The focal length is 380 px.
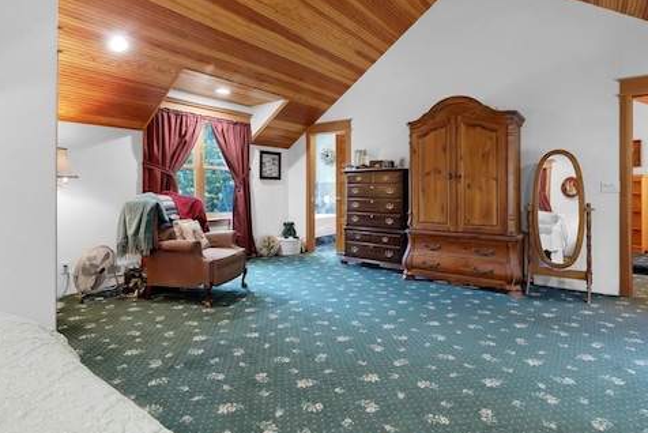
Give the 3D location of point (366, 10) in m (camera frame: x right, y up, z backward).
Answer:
(0.51, 2.41, -4.33)

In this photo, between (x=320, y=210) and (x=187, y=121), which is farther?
(x=320, y=210)

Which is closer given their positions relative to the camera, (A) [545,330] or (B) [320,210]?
(A) [545,330]

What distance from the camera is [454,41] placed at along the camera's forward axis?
4.68 meters

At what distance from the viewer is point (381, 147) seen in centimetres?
547

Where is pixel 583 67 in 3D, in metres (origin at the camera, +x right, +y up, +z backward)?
(2.76, 1.59, -3.84)

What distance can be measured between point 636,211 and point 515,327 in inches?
196

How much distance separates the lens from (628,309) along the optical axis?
132 inches

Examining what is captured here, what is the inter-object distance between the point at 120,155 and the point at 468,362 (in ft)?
13.6

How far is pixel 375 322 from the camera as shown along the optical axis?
3.17 meters

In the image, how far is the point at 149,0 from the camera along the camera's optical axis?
3.17 m

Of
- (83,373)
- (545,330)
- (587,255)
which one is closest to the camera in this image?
(83,373)

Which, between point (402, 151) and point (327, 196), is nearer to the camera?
point (402, 151)

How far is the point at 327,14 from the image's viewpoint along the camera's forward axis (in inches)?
161

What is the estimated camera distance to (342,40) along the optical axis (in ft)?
15.3

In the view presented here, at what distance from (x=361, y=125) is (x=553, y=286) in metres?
3.30

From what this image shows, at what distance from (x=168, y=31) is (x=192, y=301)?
2551mm

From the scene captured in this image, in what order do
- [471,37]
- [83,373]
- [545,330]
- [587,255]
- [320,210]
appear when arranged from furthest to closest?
[320,210]
[471,37]
[587,255]
[545,330]
[83,373]

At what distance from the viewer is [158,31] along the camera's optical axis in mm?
3489

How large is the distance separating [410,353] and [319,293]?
5.27 feet

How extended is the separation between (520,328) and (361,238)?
8.49 ft

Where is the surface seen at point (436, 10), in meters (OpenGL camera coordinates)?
(1.48, 2.71, -4.80)

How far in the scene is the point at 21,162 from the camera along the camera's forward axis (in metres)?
2.02
